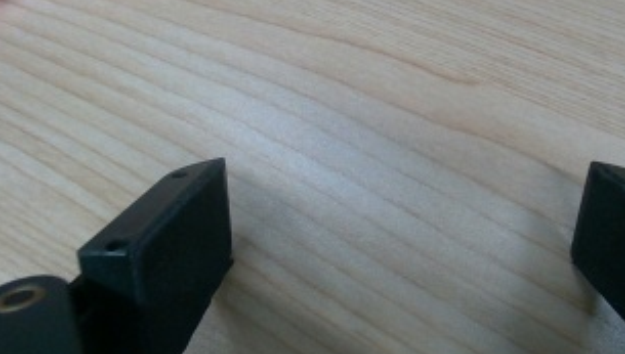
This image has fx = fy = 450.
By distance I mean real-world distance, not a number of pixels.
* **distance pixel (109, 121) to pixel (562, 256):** 11.9 cm
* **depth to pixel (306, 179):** 11.1 cm
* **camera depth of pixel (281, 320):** 9.7 cm
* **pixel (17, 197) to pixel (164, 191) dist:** 6.2 cm
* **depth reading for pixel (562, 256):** 9.6 cm
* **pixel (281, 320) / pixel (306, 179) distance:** 3.4 cm
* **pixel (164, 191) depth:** 7.7 cm
